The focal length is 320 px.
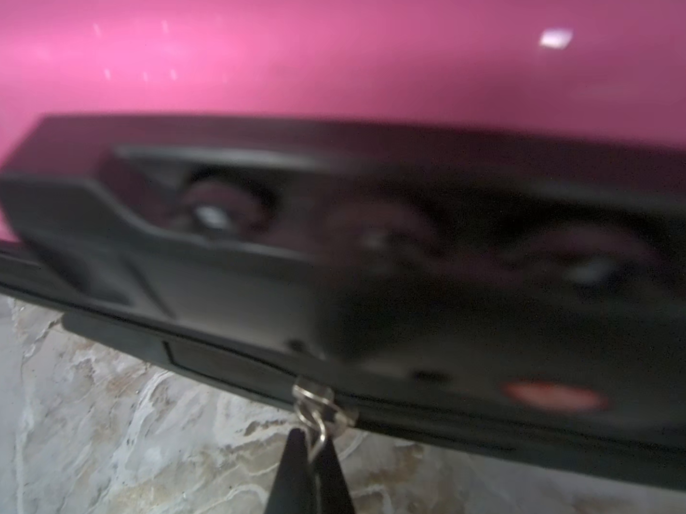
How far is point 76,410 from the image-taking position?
189 millimetres

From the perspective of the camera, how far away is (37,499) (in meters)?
0.169

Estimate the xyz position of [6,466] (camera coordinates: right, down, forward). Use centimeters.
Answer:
(-20.7, 12.1, 17.6)

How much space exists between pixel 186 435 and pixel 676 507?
245mm

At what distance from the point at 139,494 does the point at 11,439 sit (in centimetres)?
9.8

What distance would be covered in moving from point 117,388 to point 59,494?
59 millimetres

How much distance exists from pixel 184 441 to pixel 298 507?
0.152 meters

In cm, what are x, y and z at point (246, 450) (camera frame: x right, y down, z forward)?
(-5.6, 10.3, 17.8)

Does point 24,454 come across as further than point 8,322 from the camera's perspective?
No

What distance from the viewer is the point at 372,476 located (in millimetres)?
172

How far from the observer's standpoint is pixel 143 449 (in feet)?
0.587

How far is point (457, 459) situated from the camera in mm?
174

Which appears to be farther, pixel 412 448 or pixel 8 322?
pixel 8 322

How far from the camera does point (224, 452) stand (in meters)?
0.178

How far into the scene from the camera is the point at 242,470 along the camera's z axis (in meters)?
0.174

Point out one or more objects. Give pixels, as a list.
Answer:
- black zipper band (213, 359)
- black lock block (303, 252)

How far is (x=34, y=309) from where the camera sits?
219mm
